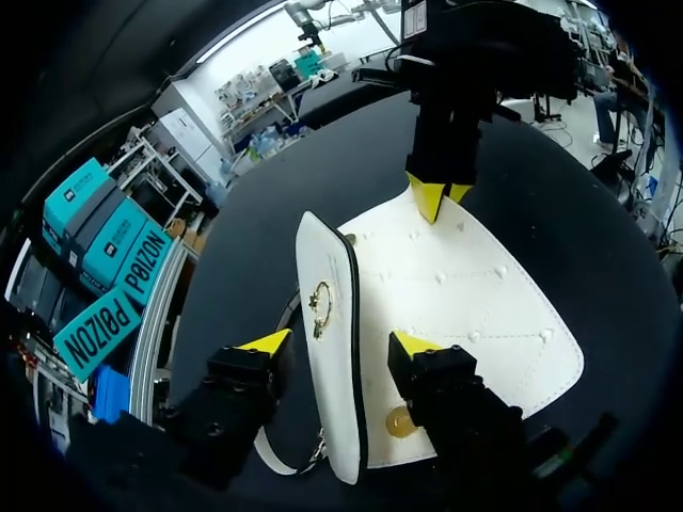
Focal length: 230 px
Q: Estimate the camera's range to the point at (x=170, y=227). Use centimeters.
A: 80.8 cm
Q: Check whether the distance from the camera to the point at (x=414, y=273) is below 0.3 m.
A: yep
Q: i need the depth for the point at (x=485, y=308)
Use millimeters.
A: 104 mm
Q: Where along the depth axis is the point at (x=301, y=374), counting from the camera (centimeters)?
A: 18.0 cm
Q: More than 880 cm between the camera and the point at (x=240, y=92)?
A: nope
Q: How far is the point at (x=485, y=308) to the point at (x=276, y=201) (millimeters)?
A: 385 mm
